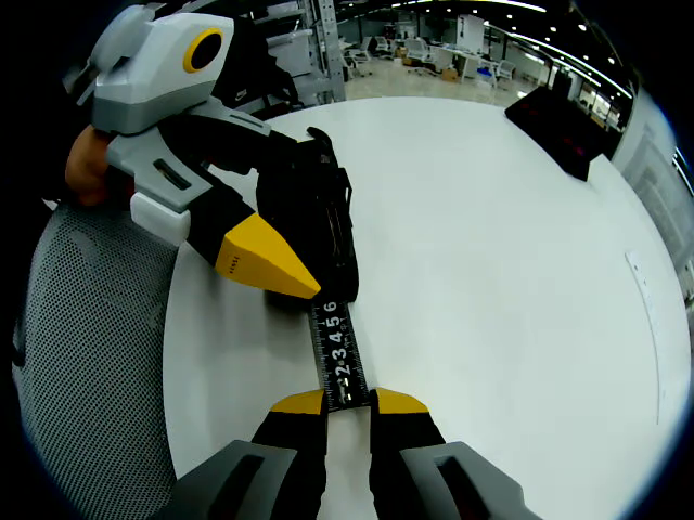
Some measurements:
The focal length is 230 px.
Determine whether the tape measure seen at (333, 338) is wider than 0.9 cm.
Yes.
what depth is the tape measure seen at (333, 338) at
12.0 cm.
